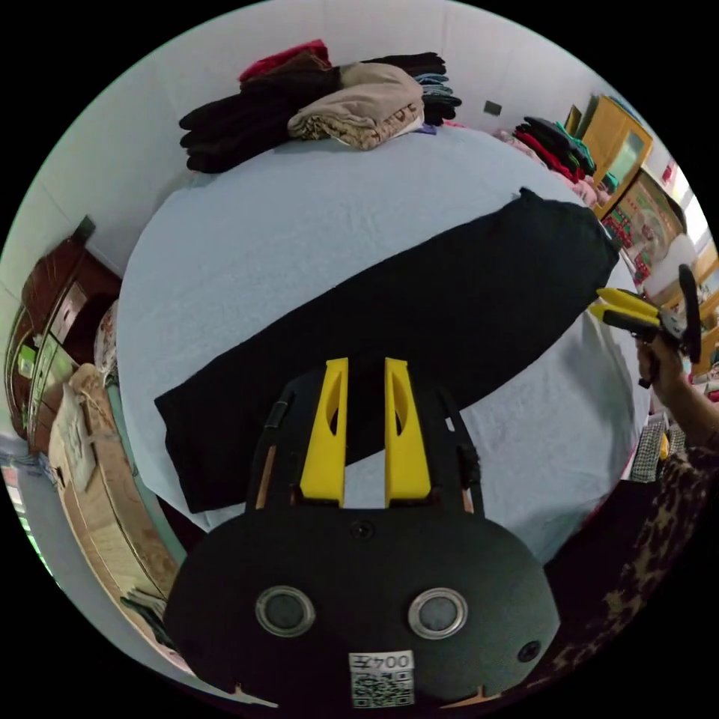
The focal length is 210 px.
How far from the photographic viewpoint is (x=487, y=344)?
17.9cm

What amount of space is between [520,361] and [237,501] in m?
0.312

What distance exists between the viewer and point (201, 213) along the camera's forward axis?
0.288 m

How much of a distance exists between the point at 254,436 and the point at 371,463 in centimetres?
10.9

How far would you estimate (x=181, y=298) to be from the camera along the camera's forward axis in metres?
0.230

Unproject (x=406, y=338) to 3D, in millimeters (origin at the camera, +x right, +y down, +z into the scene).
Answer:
(41, -25, 186)

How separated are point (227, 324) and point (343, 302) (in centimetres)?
13.8

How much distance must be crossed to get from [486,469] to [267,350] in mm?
232

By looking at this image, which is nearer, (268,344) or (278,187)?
(268,344)

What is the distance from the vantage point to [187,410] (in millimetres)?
186

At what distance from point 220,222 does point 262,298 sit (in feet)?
0.759

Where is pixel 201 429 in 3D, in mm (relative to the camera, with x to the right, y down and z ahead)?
(-169, 67, 180)

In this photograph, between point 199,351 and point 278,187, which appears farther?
point 278,187

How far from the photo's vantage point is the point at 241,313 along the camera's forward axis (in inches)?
8.45

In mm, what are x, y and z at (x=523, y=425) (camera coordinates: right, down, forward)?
(152, 55, 160)

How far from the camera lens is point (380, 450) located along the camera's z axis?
0.165 metres

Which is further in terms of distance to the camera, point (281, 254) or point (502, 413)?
point (281, 254)

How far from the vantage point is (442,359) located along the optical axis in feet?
0.584

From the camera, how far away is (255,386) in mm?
187

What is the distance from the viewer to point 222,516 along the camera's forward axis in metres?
0.160

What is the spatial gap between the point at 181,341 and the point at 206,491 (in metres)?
0.184
